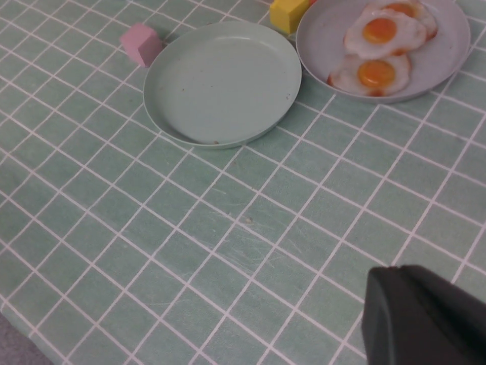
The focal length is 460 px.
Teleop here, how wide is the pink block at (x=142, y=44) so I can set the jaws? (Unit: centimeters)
4.8 centimeters
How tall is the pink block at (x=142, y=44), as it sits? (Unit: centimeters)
3.6 centimeters
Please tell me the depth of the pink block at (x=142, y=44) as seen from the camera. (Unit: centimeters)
57.9 centimeters
